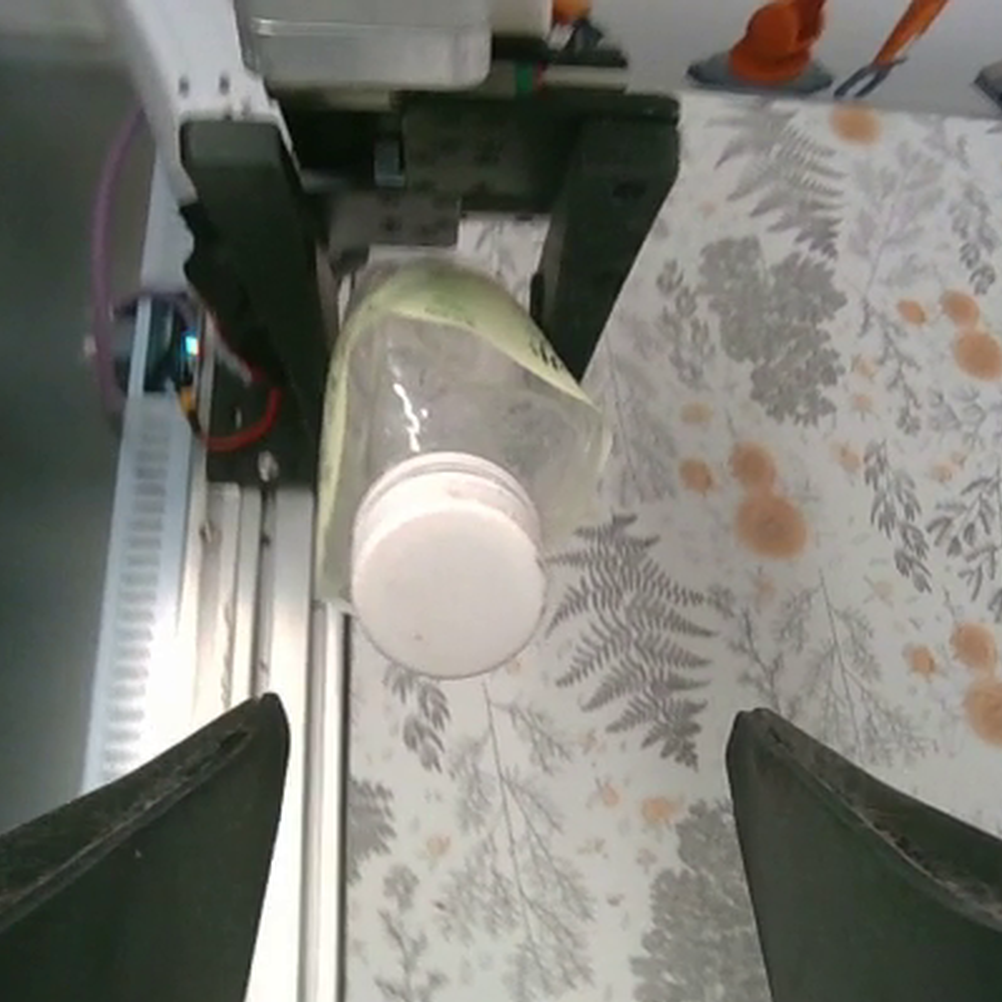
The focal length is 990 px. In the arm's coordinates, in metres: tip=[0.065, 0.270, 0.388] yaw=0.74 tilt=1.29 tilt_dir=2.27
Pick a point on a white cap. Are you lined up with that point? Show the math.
White cap: pixel (445, 571)
Where the gripper would land if lowered vertically: (404, 939)
Offset right in the image ≈ -0.011 m, ignoring height (the point only appears right of the landing spot because of the viewpoint)
Offset up in the image ≈ 0.021 m
Image right, in the arm's axes = (cos(yaw), sin(yaw)) = (cos(0.74), sin(0.74)) = (0.738, 0.674)
Image up, in the arm's axes = (-sin(yaw), cos(yaw)) = (-0.674, 0.738)
Move = offset right × image right + offset up × image up = -0.011 × (0.738, 0.674) + 0.021 × (-0.674, 0.738) = (-0.022, 0.008) m
New position = tip + move = (0.065, 0.270) + (-0.022, 0.008) = (0.043, 0.278) m
Length of the move = √((-0.022)² + 0.008²) = 0.023 m
Lined up (within 0.02 m)? 0.023 ≥ 0.02, so no
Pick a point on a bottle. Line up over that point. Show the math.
Bottle: pixel (463, 403)
Where the gripper would land if lowered vertically: (404, 939)
Offset right in the image ≈ -0.008 m, ignoring height (the point only appears right of the landing spot because of the viewpoint)
Offset up in the image ≈ 0.059 m
Image right, in the arm's axes = (cos(yaw), sin(yaw)) = (cos(0.74), sin(0.74)) = (0.738, 0.674)
Image up, in the arm's axes = (-sin(yaw), cos(yaw)) = (-0.674, 0.738)
Move = offset right × image right + offset up × image up = -0.008 × (0.738, 0.674) + 0.059 × (-0.674, 0.738) = (-0.046, 0.038) m
New position = tip + move = (0.065, 0.270) + (-0.046, 0.038) = (0.019, 0.308) m
Length of the move = √((-0.046)² + 0.038²) = 0.060 m
Lined up already (within 0.02 m)? 0.060 ≥ 0.02, so no
